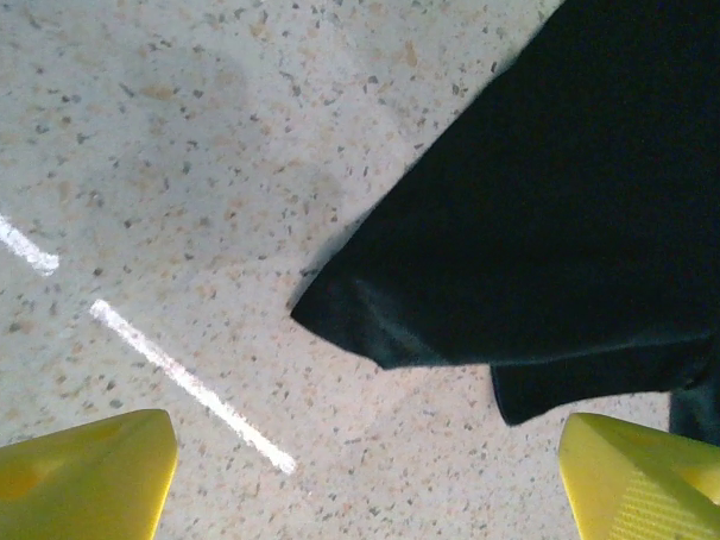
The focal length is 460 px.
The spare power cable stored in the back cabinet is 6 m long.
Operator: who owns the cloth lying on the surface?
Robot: can't tell from the photo
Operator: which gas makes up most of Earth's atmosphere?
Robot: nitrogen
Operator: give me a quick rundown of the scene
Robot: A dark piece of fabric, possibly a garment, lies on a pale speckled surface and fills much of the right side. A broken white line runs diagonally on the left, and two yellow gripper fingers show at the bottom corners.
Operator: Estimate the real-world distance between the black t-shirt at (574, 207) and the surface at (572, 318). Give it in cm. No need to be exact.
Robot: 5cm.
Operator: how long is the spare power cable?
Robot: 6 m
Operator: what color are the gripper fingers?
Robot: The gripper fingers are yellow.
